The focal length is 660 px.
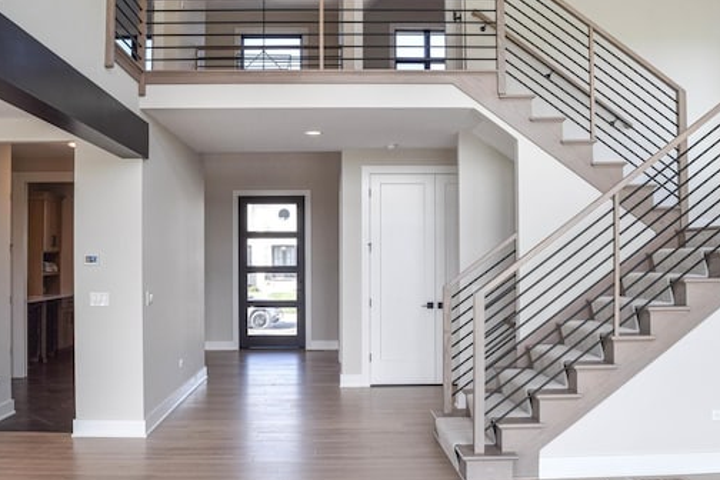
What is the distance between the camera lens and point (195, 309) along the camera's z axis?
7305 millimetres

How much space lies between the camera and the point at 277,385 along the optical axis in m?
7.47

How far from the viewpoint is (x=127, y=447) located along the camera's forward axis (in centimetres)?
502

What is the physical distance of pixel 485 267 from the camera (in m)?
6.37

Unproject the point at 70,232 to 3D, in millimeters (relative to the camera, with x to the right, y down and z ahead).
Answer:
(-4383, -119, 9916)

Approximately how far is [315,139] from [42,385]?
4055 millimetres

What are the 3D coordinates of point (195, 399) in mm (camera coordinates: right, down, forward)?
(-1669, 1608, 6704)

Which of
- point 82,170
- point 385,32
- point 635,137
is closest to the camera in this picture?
point 82,170

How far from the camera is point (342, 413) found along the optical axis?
614 centimetres

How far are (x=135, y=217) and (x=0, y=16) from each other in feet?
8.36

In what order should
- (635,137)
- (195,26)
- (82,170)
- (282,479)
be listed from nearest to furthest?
(282,479) → (82,170) → (635,137) → (195,26)

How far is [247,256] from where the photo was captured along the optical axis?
10103 mm

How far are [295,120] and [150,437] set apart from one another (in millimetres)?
2907

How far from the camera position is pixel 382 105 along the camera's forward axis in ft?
17.7

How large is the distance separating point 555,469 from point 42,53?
3.90 metres

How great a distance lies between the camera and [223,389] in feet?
23.6

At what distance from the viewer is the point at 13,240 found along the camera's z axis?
24.5ft

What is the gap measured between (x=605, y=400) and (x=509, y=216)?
2.38 m

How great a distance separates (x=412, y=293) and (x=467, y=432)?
2.59m

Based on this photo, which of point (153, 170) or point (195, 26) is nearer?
point (153, 170)

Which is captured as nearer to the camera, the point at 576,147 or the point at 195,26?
the point at 576,147

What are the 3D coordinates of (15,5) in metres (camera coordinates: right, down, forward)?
(-1.67, -1.14, 3.13)

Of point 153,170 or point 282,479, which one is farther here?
point 153,170
